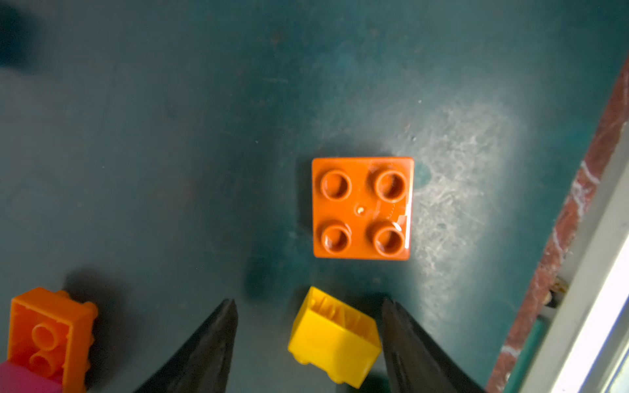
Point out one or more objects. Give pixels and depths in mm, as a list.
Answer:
- orange square brick [362, 208]: 71 mm
- yellow brick [334, 339]: 80 mm

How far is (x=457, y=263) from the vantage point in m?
0.086

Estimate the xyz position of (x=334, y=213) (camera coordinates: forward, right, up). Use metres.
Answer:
(0.072, 0.007, -0.007)

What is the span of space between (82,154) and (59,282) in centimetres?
6.3

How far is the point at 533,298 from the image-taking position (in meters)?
0.086

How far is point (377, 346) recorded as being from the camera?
7.8 centimetres

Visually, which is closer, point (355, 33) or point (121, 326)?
point (355, 33)

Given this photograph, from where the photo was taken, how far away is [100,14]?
8.5 centimetres

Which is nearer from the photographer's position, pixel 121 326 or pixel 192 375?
pixel 192 375

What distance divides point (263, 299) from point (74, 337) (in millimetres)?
83

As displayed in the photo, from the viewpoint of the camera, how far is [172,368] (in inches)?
2.38

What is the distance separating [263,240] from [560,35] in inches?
4.89

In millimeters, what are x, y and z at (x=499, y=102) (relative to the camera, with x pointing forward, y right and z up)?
(76, 66, 29)

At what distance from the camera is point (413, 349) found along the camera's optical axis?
0.227 feet

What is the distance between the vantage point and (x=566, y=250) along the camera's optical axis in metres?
0.082

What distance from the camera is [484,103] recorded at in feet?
0.252

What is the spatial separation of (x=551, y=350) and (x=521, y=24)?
0.116m
